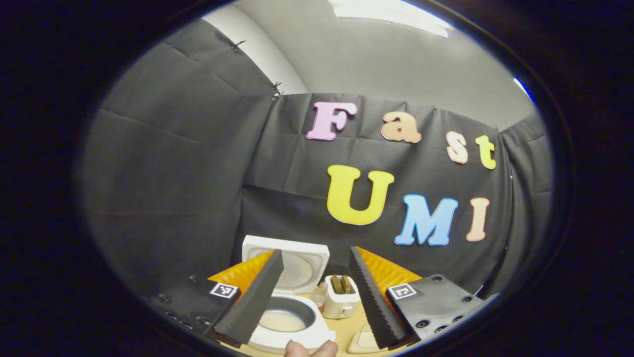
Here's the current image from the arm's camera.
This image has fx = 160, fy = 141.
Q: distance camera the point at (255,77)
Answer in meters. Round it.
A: ~0.92 m.
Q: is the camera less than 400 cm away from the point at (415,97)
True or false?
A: True.
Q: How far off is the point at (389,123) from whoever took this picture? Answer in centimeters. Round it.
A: ~90 cm.
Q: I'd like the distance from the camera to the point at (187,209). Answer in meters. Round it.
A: ~0.58 m.
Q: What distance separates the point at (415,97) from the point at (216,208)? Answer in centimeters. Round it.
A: ~345 cm.
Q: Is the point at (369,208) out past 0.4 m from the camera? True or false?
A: True.
